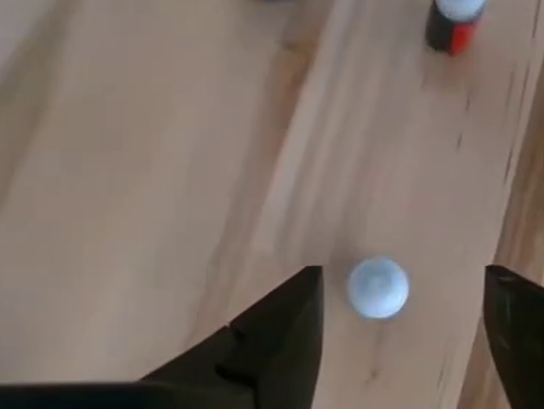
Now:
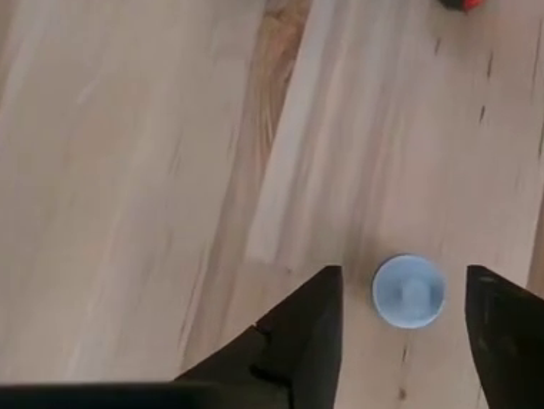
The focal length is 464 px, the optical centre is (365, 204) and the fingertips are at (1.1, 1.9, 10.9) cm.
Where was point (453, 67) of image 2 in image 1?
[436, 101]
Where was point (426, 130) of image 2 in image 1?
[410, 153]
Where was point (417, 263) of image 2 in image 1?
[390, 265]
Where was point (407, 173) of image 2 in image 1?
[391, 189]
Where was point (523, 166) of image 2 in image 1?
[489, 191]
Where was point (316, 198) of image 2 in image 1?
[313, 204]
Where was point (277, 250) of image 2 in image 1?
[277, 246]
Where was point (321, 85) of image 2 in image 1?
[324, 109]
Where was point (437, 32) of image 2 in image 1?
[425, 70]
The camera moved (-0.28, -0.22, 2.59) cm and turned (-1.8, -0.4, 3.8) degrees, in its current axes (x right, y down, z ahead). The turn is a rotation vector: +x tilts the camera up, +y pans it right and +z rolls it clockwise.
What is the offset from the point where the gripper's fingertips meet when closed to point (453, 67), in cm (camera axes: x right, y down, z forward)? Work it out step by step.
In image 1: (436, 101)
Lens distortion: small
Corrected for the turn = (436, 101) rotated by (1.8, 0.4, -3.8) degrees = (432, 81)
Disparity in x = 432 - 453 = -21 px
Pixels from centre = 432 - 365 = 67 px
Depth = (focal length * move right - pixels from centre * move ahead) / disparity = (464 * (-0.28) - 67 * 2.59) / (-21) = (-129.92 - 173.53) / (-21) = -303.45 / (-21) = 14.4 cm
Right of the camera = (x - centre x) * depth / focal length = (453 - 365) * 14.4 / 464 = 2.7 cm
Down from the camera = (y - centre y) * depth / focal length = (67 - 204) * 14.4 / 464 = -4.3 cm
From the fingertips = (right, down, depth) - fingertips = (2.7, -4.3, 14.4) - (1.1, 1.9, 10.9) = (1.6, -6.2, 3.5) cm
Would the fingertips close on that exact spot? no
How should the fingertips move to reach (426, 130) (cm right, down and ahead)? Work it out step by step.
In image 1: (410, 153)
Lens distortion: small
Corrected for the turn = (410, 153) rotated by (1.8, 0.4, -3.8) degrees = (409, 135)
Disparity in x = 409 - 426 = -17 px
Pixels from centre = 409 - 365 = 44 px
Depth = (focal length * move right - pixels from centre * move ahead) / disparity = (464 * (-0.28) - 44 * 2.59) / (-17) = (-129.92 - 113.96) / (-17) = -243.88 / (-17) = 14.3 cm
Right of the camera = (x - centre x) * depth / focal length = (426 - 365) * 14.3 / 464 = 1.9 cm
Down from the camera = (y - centre y) * depth / focal length = (130 - 204) * 14.3 / 464 = -2.3 cm
From the fingertips = (right, down, depth) - fingertips = (1.9, -2.3, 14.3) - (1.1, 1.9, 10.9) = (0.8, -4.2, 3.4) cm
Would the fingertips close on that exact spot? no
